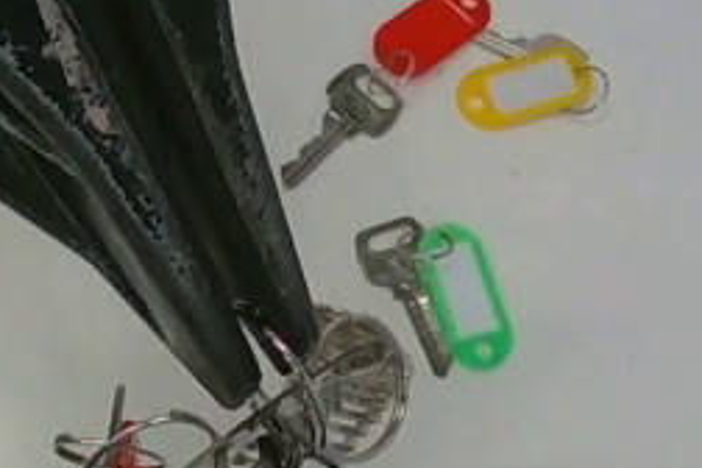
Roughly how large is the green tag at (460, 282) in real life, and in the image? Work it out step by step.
Actual span ≈ 4.9 cm
Endpoints: (441, 224), (489, 369)
Span in the image = √((489 - 441)² + (369 - 224)²) = 153 px
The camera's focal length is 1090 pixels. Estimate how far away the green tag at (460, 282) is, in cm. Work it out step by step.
Depth = focal length · actual span / span in the image = 1090 · 4.9 / 153 = 34.9 cm
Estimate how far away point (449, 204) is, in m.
0.351
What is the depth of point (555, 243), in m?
0.354
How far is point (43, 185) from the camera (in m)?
0.138
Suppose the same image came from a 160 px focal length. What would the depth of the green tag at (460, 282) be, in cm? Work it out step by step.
Depth = focal length · actual span / span in the image = 160 · 4.9 / 153 = 5.1 cm
